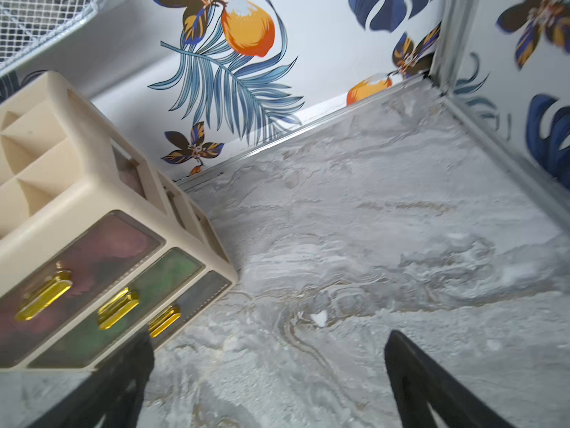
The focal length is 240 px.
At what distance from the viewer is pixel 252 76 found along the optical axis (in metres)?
0.420

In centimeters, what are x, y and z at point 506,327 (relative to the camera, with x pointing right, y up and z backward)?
(23.6, -11.3, -27.2)

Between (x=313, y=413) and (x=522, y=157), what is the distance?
1.410ft

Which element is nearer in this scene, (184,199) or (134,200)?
(134,200)

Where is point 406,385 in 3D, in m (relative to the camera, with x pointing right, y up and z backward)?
(0.042, -0.056, -0.087)

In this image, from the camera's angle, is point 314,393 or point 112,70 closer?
point 314,393

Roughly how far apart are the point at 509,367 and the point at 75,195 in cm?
42.4

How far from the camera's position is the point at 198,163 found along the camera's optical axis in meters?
0.537

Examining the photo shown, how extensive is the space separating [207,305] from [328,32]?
1.483 feet

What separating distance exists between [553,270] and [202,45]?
53.2 cm

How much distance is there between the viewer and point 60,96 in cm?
21.8

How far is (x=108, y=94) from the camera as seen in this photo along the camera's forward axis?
0.382m

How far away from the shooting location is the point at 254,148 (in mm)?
517

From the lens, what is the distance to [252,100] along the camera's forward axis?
1.492 ft

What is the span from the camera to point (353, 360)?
29.2 centimetres

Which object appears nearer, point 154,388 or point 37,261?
point 37,261

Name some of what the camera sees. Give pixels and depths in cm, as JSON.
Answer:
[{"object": "top drawer", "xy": [106, 259], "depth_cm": 22.0}]

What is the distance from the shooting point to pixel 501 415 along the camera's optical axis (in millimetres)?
243
